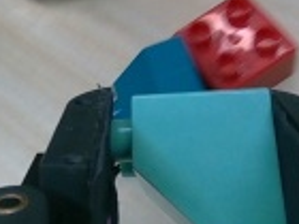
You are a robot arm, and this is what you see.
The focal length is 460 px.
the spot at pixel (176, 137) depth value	0.092 m.
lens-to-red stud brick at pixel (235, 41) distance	0.159 m.
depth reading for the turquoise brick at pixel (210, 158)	0.090 m.
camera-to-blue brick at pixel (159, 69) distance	0.148 m.
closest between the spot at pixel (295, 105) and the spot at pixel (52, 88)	The spot at pixel (295, 105).
